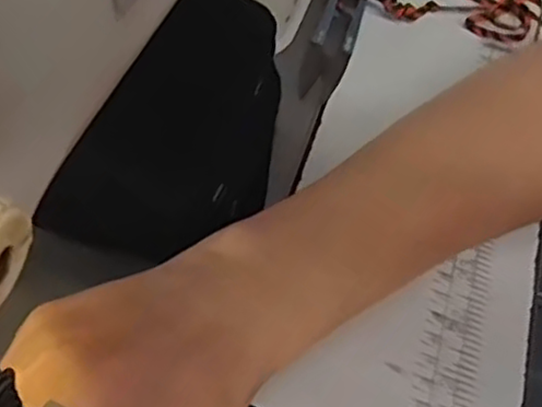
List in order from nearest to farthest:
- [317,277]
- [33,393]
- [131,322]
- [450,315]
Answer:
1. [33,393]
2. [131,322]
3. [317,277]
4. [450,315]

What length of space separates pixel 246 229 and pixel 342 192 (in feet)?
0.13

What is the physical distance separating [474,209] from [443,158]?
0.078 feet

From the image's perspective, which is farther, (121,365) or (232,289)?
(232,289)

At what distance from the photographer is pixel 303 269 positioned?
0.869ft

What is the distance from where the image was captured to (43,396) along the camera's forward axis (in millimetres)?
208

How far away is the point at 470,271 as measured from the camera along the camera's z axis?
1.090 feet

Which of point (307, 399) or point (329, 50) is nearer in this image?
point (307, 399)

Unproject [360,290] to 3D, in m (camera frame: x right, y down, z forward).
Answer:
(0.032, 0.031, 0.271)

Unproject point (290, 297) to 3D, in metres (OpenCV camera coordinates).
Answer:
(0.006, 0.032, 0.259)

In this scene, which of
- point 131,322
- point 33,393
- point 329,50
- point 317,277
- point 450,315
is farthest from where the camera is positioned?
point 329,50

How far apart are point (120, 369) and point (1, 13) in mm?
138

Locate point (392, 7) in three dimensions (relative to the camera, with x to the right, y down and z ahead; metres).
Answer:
(0.066, -0.106, 0.398)

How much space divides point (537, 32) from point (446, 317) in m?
0.18

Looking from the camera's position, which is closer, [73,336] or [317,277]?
[73,336]

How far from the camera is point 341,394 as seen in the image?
292mm

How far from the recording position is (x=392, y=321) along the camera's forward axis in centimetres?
31.3

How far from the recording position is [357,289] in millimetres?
271

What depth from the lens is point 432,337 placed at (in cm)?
31.3

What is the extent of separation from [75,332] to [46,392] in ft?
0.07

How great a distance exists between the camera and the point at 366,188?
11.10 inches

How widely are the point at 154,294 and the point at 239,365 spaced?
36mm

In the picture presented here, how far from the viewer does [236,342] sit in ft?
0.80
